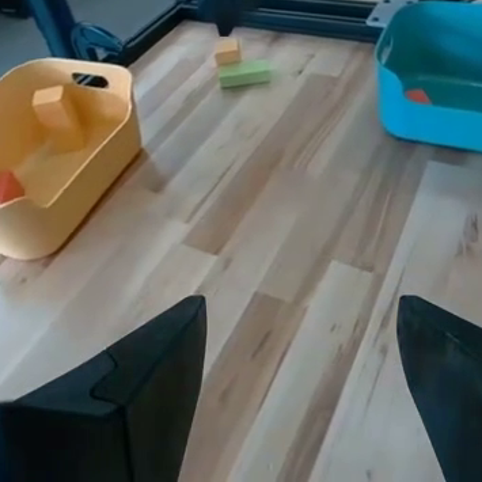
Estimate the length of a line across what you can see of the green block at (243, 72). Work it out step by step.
Actual size ≈ 6.2 cm
Edges: (218, 77), (269, 69)
Apparent size = √((269 − 218)² + (77 − 69)²) = 52 px
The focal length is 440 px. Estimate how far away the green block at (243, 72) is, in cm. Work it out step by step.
Distance from the camera = focal length × actual size / apparent size = 440 × 6.2 / 52 = 52.5 cm
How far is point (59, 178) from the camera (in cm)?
44.8
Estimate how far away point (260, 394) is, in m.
0.290
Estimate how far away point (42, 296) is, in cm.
36.0
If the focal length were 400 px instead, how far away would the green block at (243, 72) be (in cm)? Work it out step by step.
Distance from the camera = focal length × actual size / apparent size = 400 × 6.2 / 52 = 47.7 cm
